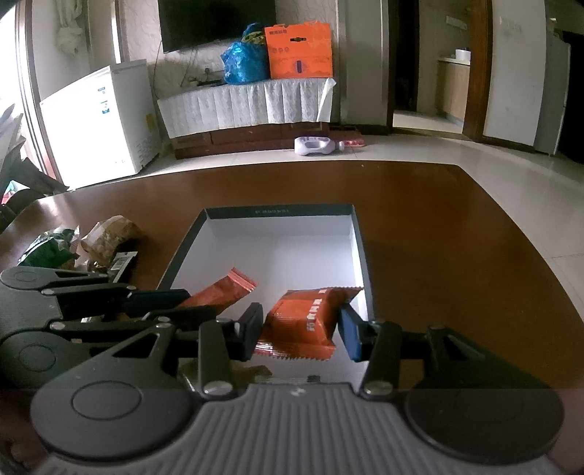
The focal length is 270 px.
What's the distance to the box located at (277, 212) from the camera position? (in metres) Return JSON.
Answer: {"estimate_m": 0.288}
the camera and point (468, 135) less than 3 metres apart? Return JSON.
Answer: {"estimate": true}
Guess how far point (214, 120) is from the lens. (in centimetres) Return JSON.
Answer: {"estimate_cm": 166.6}
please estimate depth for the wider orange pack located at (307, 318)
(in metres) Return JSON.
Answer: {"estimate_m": 0.120}
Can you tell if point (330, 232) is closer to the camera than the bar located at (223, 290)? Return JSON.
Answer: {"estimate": false}
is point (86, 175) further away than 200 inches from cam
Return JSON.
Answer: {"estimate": false}
